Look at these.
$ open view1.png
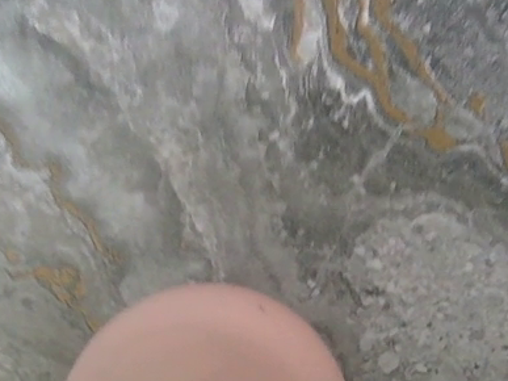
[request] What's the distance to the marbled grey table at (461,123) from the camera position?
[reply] 10 centimeters
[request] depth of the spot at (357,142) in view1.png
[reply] 10 centimeters
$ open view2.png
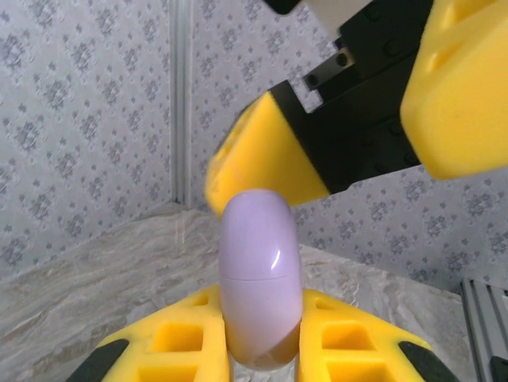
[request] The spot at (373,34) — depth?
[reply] 12 centimeters
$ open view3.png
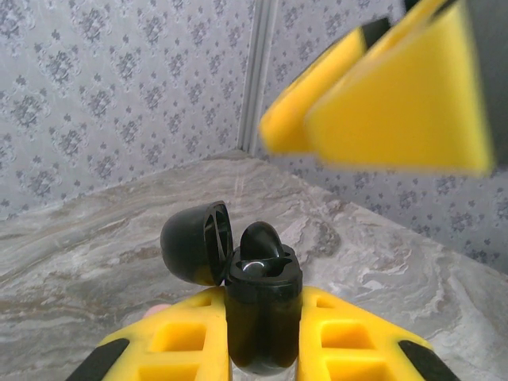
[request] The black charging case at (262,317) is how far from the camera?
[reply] 7 centimeters
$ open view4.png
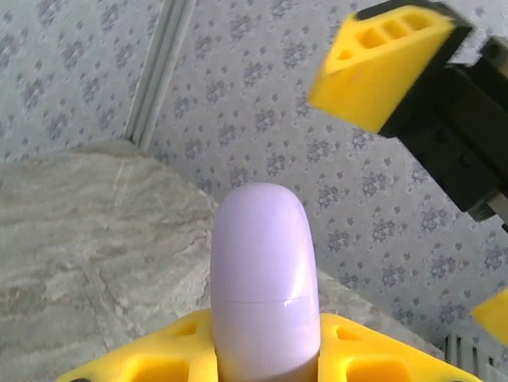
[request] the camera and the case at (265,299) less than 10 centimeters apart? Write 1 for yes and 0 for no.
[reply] 1
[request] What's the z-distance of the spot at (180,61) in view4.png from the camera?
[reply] 81 centimeters
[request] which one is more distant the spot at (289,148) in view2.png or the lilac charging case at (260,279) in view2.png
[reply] the spot at (289,148) in view2.png
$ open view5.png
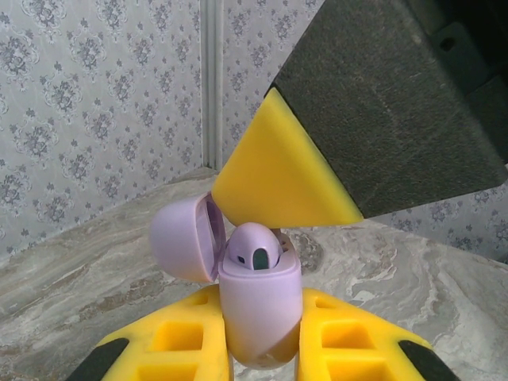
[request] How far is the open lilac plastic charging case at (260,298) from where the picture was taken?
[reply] 7 centimeters
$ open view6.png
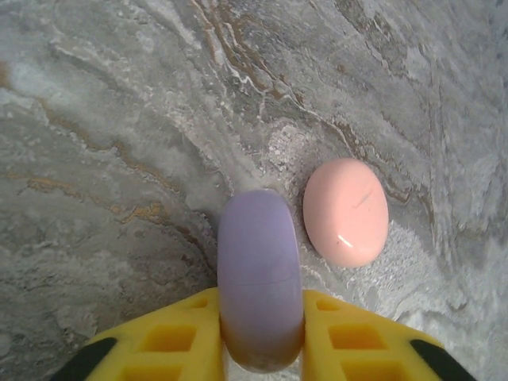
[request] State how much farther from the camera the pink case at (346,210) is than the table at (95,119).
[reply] 4 centimeters
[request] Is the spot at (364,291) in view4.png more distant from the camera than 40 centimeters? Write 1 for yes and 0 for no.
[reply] 1
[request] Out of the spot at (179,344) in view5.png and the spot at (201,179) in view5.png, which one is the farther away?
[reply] the spot at (201,179) in view5.png
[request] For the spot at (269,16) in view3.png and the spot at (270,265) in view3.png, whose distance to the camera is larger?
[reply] the spot at (269,16) in view3.png
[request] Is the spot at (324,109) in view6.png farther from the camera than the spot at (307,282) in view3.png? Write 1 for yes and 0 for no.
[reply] 0
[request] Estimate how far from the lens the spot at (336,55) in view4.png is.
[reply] 15 centimeters
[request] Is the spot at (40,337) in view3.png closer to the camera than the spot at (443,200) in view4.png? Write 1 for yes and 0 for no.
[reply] 1
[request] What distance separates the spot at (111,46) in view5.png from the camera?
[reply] 57 centimeters
